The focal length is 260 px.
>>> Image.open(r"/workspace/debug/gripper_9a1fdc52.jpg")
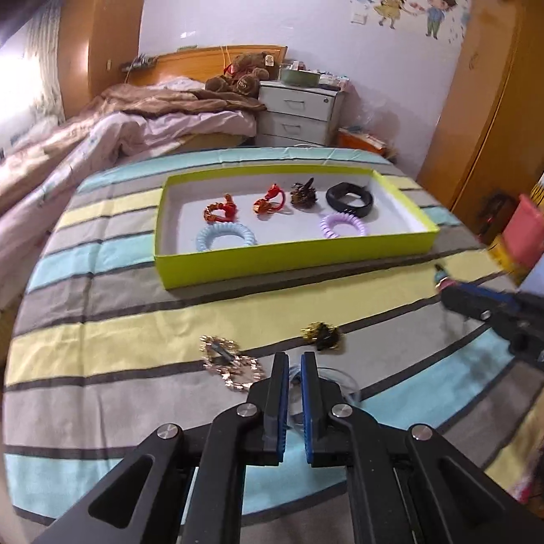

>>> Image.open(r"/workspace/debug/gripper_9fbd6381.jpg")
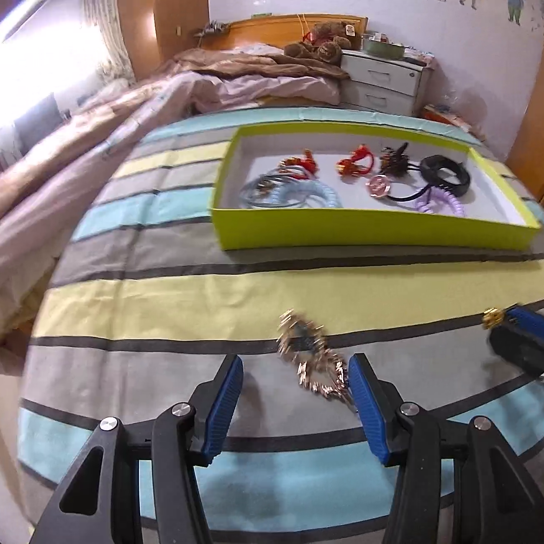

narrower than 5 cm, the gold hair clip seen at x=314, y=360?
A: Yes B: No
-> A
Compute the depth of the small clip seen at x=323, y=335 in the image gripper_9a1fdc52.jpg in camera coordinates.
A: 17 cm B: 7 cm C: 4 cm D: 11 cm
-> A
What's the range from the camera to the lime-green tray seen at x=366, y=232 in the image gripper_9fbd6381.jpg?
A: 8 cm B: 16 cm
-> B
